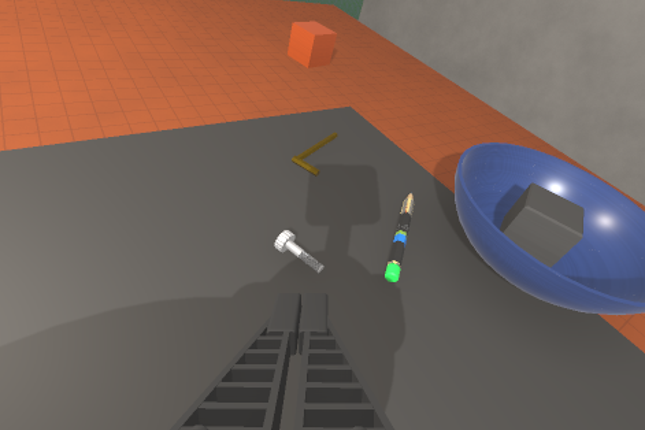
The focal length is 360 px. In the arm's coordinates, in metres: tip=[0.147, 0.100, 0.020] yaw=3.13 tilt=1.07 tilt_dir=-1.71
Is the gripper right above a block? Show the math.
Block: pixel (311, 44)
Going straight down, the gripper lands at: (284, 354)
Offset right in the image ≈ -0.004 m
Offset up in the image ≈ 0.396 m
Image right, in the arm's axes = (cos(yaw), sin(yaw)) = (cos(3.13), sin(3.13)) = (-1.000, 0.012)
Image up, in the arm's axes = (-sin(yaw), cos(yaw)) = (-0.012, -1.000)
Move = offset right × image right + offset up × image up = -0.004 × (-1.000, 0.012) + 0.396 × (-0.012, -1.000) = (-0.001, -0.396) m
Goal = tip + move = (0.147, 0.100) + (-0.001, -0.396) = (0.146, -0.296) m
Distance to move = √((-0.001)² + (-0.396)²) = 0.396 m
Lined up (within 0.02 m)? 0.396 ≥ 0.02, so no
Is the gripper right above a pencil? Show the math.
Pencil: pixel (400, 240)
Going straight down, the gripper lands at: (284, 354)
Offset right in the image ≈ 0.077 m
Offset up in the image ≈ 0.091 m
Image right, in the arm's axes = (cos(yaw), sin(yaw)) = (cos(3.13), sin(3.13)) = (-1.000, 0.012)
Image up, in the arm's axes = (-sin(yaw), cos(yaw)) = (-0.012, -1.000)
Move = offset right × image right + offset up × image up = 0.077 × (-1.000, 0.012) + 0.091 × (-0.012, -1.000) = (-0.078, -0.090) m
Goal = tip + move = (0.147, 0.100) + (-0.078, -0.090) = (0.069, 0.010) m
Distance to move = √((-0.078)² + (-0.090)²) = 0.119 m
Lined up (within 0.02 m)? 0.119 ≥ 0.02, so no
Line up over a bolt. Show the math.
Bolt: pixel (288, 244)
Going straight down, the gripper lands at: (284, 354)
Offset right in the image ≈ -0.005 m
Offset up in the image ≈ 0.069 m
Image right, in the arm's axes = (cos(yaw), sin(yaw)) = (cos(3.13), sin(3.13)) = (-1.000, 0.012)
Image up, in the arm's axes = (-sin(yaw), cos(yaw)) = (-0.012, -1.000)
Move = offset right × image right + offset up × image up = -0.005 × (-1.000, 0.012) + 0.069 × (-0.012, -1.000) = (0.004, -0.069) m
Goal = tip + move = (0.147, 0.100) + (0.004, -0.069) = (0.151, 0.031) m
Distance to move = √(0.004² + (-0.069)²) = 0.069 m
Lined up to begin with (within 0.02 m)? 0.069 ≥ 0.02, so no
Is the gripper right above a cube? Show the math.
Cube: pixel (544, 223)
Going straight down, the gripper lands at: (284, 354)
Offset right in the image ≈ 0.178 m
Offset up in the image ≈ 0.100 m
Image right, in the arm's axes = (cos(yaw), sin(yaw)) = (cos(3.13), sin(3.13)) = (-1.000, 0.012)
Image up, in the arm's axes = (-sin(yaw), cos(yaw)) = (-0.012, -1.000)
Move = offset right × image right + offset up × image up = 0.178 × (-1.000, 0.012) + 0.100 × (-0.012, -1.000) = (-0.179, -0.098) m
Goal = tip + move = (0.147, 0.100) + (-0.179, -0.098) = (-0.032, 0.002) m
Distance to move = √((-0.179)² + (-0.098)²) = 0.204 m
Lined up (within 0.02 m)? 0.204 ≥ 0.02, so no
